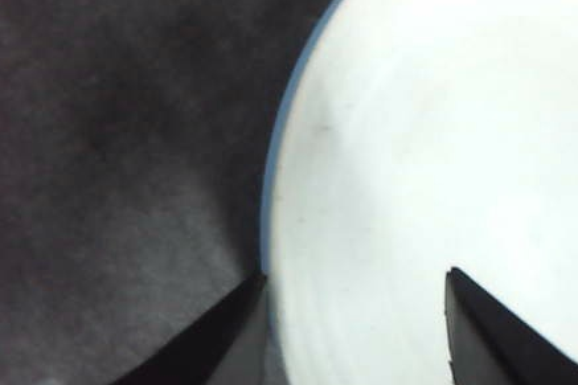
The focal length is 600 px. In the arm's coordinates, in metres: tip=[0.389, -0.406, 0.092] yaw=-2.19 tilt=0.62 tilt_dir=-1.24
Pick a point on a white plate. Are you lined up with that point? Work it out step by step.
White plate: pixel (521, 168)
Where the gripper would land, going straight down: (305, 273)
Offset right in the image ≈ 0.080 m
Offset up in the image ≈ 0.031 m
Image right, in the arm's axes = (cos(yaw), sin(yaw)) = (cos(-2.19), sin(-2.19)) = (-0.580, -0.814)
Image up, in the arm's axes = (-sin(yaw), cos(yaw)) = (0.814, -0.580)
Move = offset right × image right + offset up × image up = 0.080 × (-0.580, -0.814) + 0.031 × (0.814, -0.580) = (-0.021, -0.083) m
Target = tip + move = (0.389, -0.406) + (-0.021, -0.083) = (0.368, -0.489) m
Distance to move = √((-0.021)² + (-0.083)²) = 0.086 m
Lined up (within 0.02 m)? 0.086 ≥ 0.02, so no
